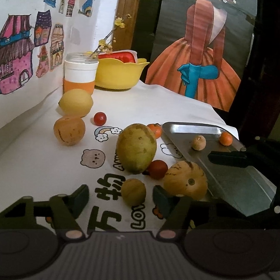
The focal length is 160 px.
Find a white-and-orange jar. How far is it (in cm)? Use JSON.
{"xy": [80, 73], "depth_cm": 33.1}
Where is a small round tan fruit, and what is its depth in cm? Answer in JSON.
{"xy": [133, 192], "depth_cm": 15.7}
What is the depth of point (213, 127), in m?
0.344
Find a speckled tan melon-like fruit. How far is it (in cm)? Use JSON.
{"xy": [185, 180], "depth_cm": 15.6}
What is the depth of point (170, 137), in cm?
27.5
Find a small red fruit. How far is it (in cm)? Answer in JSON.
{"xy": [158, 169], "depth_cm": 19.6}
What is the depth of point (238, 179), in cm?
22.1
